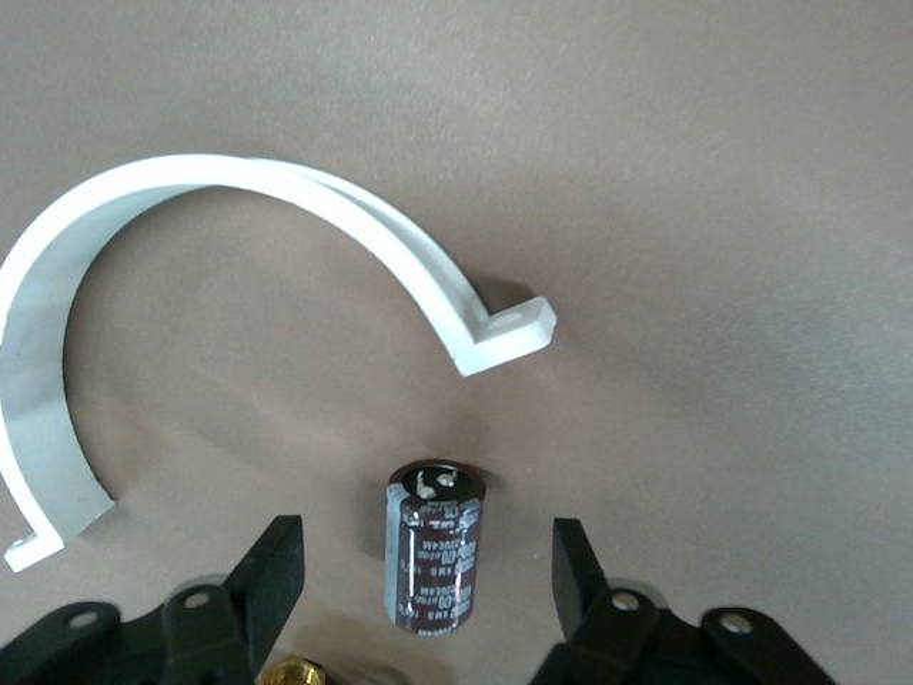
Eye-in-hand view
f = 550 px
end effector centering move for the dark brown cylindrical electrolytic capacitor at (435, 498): 3 millimetres to the right, then 18 millimetres up
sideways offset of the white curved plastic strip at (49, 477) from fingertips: 127 millimetres to the left
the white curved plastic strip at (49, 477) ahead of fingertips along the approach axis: 19 millimetres
